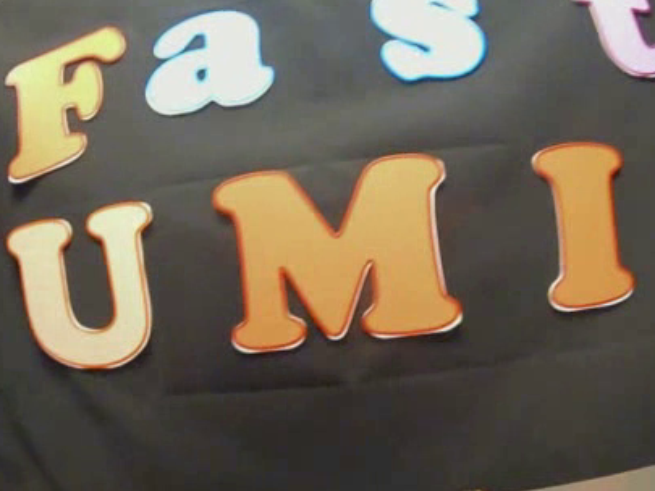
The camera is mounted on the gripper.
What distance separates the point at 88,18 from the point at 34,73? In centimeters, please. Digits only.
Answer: 17.0
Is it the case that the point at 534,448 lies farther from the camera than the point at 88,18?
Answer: no
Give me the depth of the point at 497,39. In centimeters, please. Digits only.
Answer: 78.6
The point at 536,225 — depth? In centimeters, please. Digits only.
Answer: 75.8
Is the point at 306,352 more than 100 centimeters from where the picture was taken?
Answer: no
